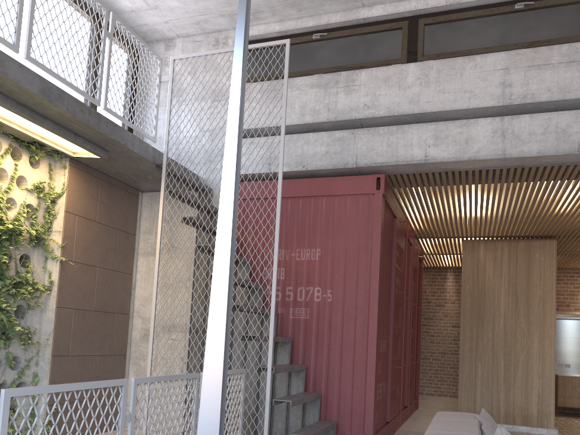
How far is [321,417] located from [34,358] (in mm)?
3090

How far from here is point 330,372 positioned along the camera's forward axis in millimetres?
5607

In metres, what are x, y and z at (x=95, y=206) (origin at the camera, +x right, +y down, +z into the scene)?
(-2.19, -0.12, 5.96)

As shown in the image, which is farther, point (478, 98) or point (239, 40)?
point (478, 98)

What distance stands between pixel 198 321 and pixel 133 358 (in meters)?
1.01

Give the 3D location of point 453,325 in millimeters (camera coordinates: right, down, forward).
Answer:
(4027, 2649, 12560)

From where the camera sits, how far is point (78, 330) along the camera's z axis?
18.2 feet

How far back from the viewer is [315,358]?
225 inches

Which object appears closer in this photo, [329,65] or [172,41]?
[329,65]

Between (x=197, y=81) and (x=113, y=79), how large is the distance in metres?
1.02

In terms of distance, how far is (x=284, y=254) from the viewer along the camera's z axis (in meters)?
6.13

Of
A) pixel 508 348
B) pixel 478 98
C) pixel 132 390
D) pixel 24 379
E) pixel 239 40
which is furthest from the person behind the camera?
pixel 508 348

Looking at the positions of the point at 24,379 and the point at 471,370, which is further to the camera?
the point at 471,370

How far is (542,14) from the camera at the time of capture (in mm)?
5777

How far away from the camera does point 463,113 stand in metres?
5.81

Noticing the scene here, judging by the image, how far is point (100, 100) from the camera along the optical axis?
4923 mm

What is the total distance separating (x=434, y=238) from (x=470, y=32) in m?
4.27

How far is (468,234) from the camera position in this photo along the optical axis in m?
9.35

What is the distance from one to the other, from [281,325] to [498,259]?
473 cm

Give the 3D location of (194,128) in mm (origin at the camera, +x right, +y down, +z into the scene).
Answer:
(-1207, -1106, 6806)

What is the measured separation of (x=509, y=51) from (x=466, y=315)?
4.66 meters

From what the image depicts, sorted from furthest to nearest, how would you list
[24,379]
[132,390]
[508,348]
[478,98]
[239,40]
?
[508,348] → [478,98] → [24,379] → [132,390] → [239,40]

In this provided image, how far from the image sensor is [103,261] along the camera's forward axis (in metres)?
6.01
